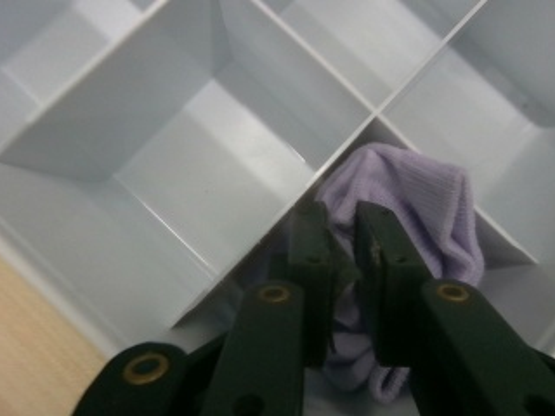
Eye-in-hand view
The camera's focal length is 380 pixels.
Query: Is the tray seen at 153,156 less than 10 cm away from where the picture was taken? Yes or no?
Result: No
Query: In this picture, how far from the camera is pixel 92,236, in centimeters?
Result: 10.4 cm
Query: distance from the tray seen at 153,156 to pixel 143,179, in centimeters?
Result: 1.0 cm
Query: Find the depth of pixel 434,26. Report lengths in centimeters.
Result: 15.7 cm
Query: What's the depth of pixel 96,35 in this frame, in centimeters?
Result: 15.7 cm
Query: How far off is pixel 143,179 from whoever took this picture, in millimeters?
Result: 152 mm
